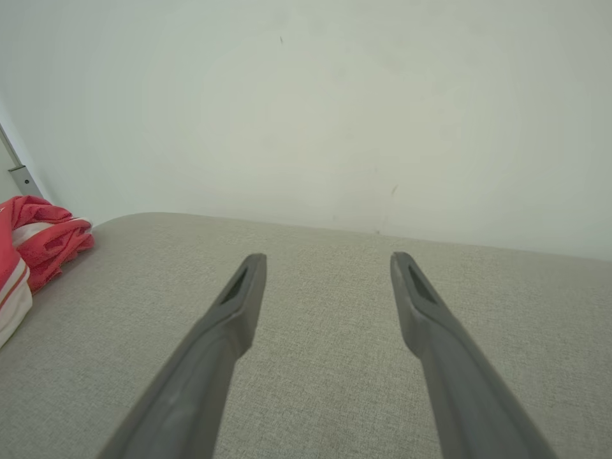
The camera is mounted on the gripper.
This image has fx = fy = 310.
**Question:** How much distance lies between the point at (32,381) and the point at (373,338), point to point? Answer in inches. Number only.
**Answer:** 10.9

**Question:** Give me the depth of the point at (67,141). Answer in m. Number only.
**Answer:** 0.853

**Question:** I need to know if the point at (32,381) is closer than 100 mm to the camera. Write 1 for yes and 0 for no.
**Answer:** 0

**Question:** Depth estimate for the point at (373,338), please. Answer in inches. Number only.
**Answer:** 9.5

